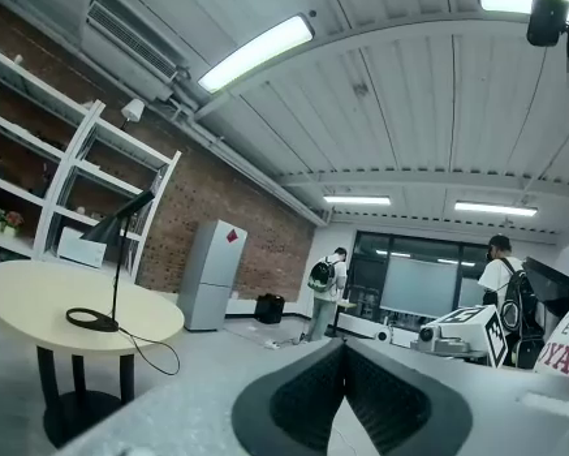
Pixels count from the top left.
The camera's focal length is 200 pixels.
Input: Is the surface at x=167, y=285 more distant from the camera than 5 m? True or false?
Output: False.
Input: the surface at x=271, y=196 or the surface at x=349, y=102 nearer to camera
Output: The surface at x=349, y=102.
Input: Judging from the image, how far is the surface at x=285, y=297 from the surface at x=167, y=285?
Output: Around 2.61 m.
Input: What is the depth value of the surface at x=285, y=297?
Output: Around 4.46 m.
